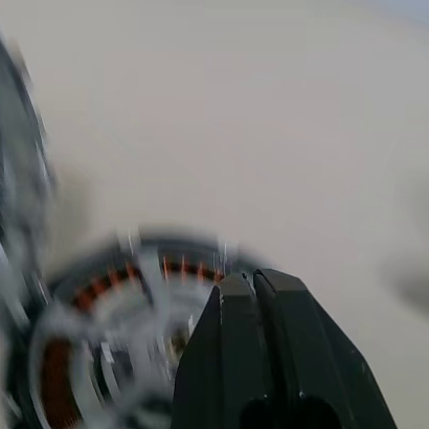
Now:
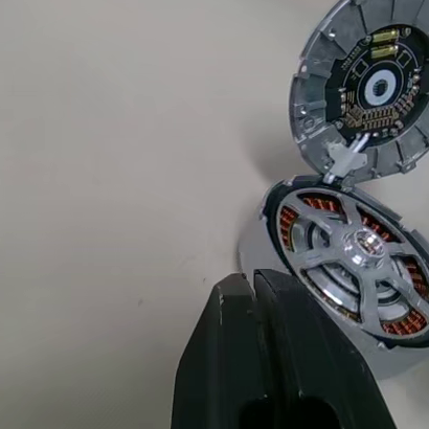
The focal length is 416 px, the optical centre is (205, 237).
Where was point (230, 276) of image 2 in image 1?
on the gripper
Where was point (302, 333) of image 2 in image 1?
on the gripper
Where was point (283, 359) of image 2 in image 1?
on the gripper
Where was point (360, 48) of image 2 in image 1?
moved
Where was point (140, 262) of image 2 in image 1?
out of view
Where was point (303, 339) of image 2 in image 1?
on the gripper
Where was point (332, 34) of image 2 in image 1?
moved
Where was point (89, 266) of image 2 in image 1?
out of view
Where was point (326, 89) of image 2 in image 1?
moved
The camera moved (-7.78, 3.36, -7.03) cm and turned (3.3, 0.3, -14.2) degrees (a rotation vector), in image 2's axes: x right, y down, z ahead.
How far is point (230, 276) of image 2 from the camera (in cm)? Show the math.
In image 1: it moves with the camera, so can't triangulate
Estimated depth ≈ 9.7 cm
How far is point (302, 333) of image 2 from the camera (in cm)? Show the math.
In image 1: it moves with the camera, so can't triangulate
Estimated depth ≈ 7.2 cm
